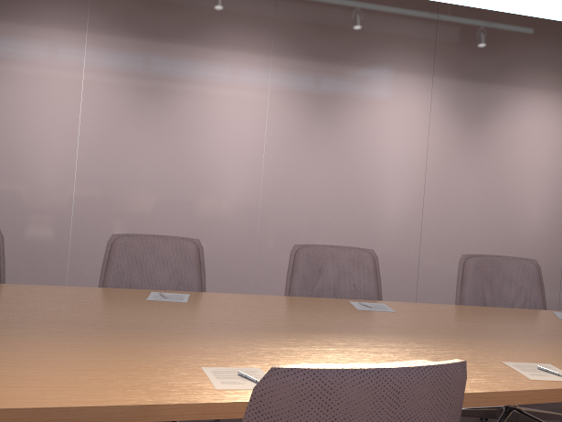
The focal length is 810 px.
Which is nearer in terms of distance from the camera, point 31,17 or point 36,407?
point 36,407

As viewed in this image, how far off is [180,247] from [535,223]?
4724 mm

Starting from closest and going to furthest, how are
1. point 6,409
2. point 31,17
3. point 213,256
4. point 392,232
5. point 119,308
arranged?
point 6,409 < point 119,308 < point 31,17 < point 213,256 < point 392,232

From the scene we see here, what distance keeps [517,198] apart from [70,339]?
19.7 feet

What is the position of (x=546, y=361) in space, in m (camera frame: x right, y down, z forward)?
(0.89, 0.50, 2.73)

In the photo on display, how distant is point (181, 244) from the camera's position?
415cm

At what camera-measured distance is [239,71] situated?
689 cm

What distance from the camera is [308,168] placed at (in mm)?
7119

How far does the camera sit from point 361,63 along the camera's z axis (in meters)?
7.20

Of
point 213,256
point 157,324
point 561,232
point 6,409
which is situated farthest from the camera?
point 561,232

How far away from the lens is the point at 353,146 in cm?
723

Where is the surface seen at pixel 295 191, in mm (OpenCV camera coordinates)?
(129, -170, 7099)

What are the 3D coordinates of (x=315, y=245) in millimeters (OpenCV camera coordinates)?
(189, 187, 4398)

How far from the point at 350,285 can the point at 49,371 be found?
2.40m

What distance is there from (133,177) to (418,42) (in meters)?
2.85

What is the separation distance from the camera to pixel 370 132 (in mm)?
7269

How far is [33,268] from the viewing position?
6511mm

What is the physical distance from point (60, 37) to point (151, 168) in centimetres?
127

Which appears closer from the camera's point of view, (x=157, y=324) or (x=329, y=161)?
(x=157, y=324)

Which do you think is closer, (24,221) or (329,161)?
(24,221)

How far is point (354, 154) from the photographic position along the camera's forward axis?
7.23m

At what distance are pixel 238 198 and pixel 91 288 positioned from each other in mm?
3449

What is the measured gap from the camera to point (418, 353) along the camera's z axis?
106 inches
